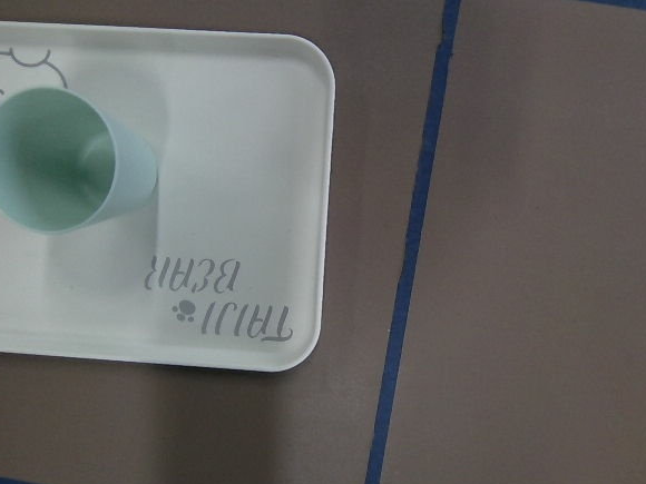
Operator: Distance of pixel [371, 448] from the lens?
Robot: About 35.9 cm.
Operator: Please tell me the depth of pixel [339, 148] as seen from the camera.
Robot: About 34.8 cm.
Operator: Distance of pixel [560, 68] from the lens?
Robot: About 33.9 cm.
